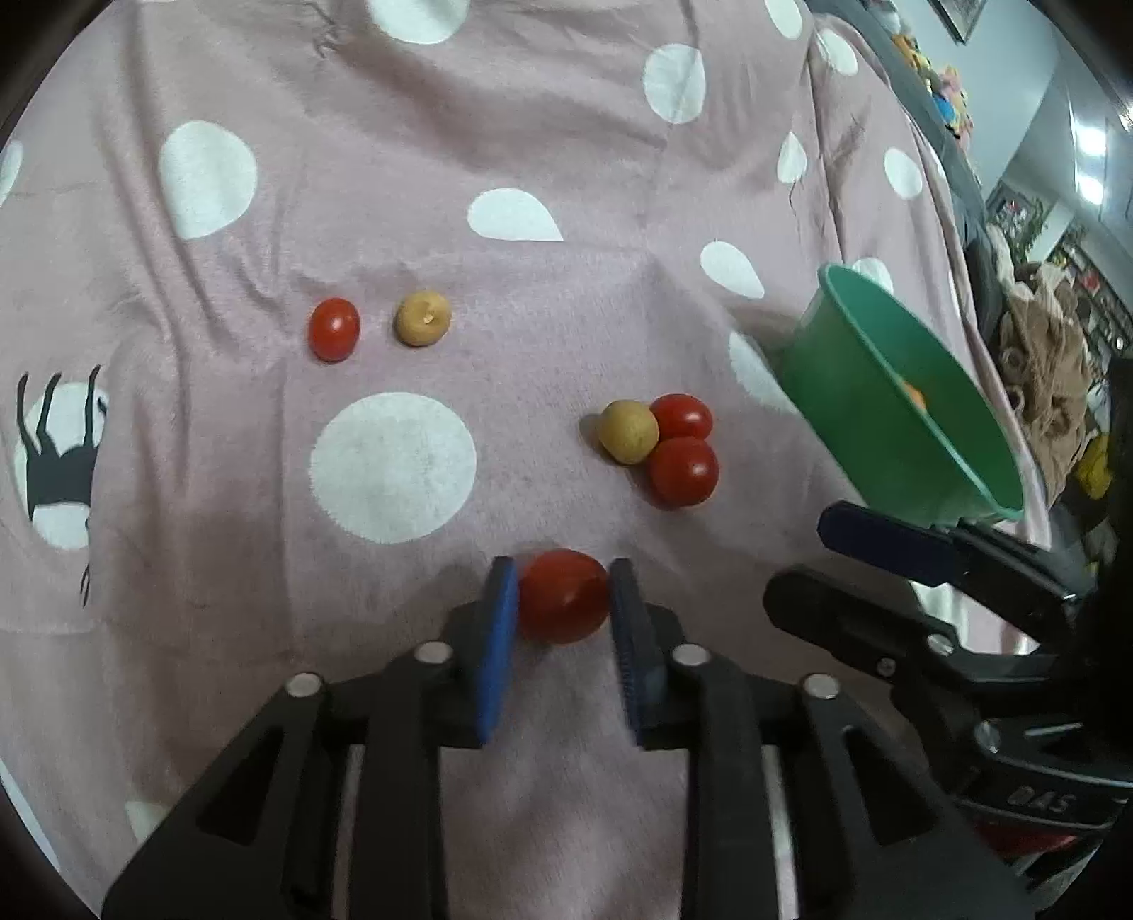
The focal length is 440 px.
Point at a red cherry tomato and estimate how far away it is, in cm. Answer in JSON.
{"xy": [565, 596], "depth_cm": 11.8}
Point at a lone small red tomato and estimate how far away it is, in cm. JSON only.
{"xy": [333, 328], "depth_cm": 16.8}
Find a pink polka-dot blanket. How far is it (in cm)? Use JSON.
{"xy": [496, 128], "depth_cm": 21.0}
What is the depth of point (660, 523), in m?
0.172
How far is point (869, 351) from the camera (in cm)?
15.7
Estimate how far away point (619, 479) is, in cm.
18.0
